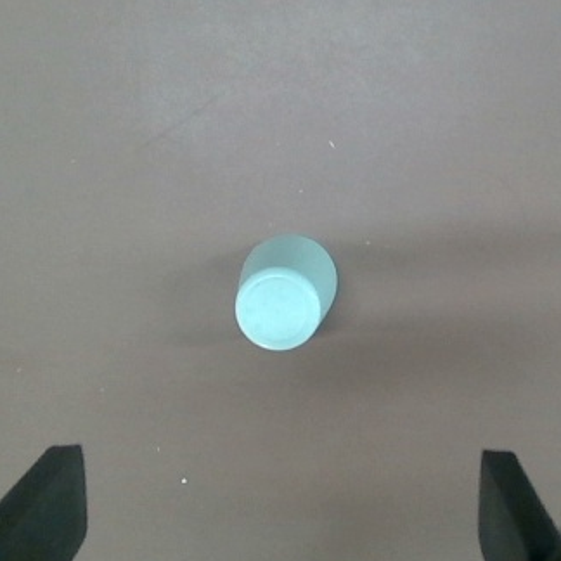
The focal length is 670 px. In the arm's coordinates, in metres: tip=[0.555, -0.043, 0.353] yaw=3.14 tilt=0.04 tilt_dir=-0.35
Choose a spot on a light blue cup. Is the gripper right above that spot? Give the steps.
Light blue cup: pixel (288, 276)
Spot straight below the gripper: (330, 252)
Error right in the image ≈ -0.024 m
Error up in the image ≈ -0.002 m
Image right, in the arm's axes = (cos(yaw), sin(yaw)) = (cos(3.14), sin(3.14)) = (-1.000, 0.002)
Image up, in the arm's axes = (-sin(yaw), cos(yaw)) = (-0.002, -1.000)
Move = error right · image right + error up · image up = -0.024 · (-1.000, 0.002) + (-0.002) · (-0.002, -1.000) = (0.024, 0.002) m
New position = tip + move = (0.555, -0.043) + (0.024, 0.002) = (0.579, -0.041) m
Distance to move = √(0.024² + 0.002²) = 0.024 m
Lined up (within 0.02 m)? 0.024 ≥ 0.02, so no
